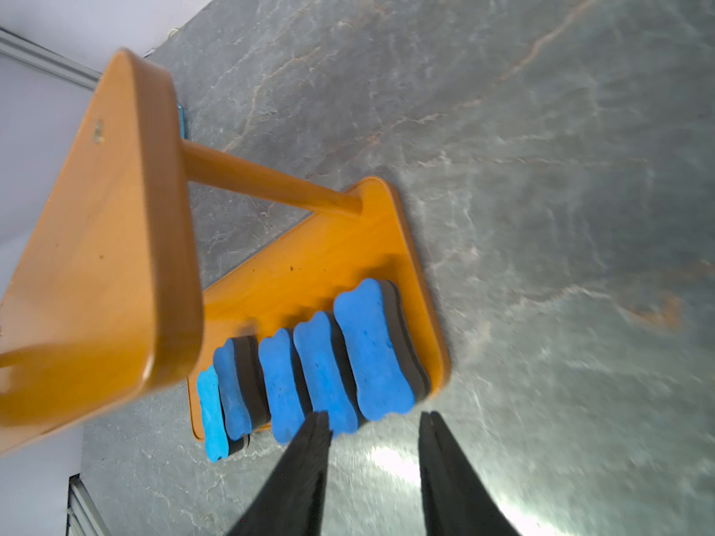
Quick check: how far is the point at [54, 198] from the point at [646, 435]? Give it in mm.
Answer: 276 millimeters
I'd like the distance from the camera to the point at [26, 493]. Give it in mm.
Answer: 561 millimeters
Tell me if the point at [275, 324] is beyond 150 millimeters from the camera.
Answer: yes
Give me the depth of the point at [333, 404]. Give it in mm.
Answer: 182 millimeters
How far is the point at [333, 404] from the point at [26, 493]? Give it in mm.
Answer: 738 millimeters
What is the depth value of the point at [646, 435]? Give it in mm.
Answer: 123 millimeters
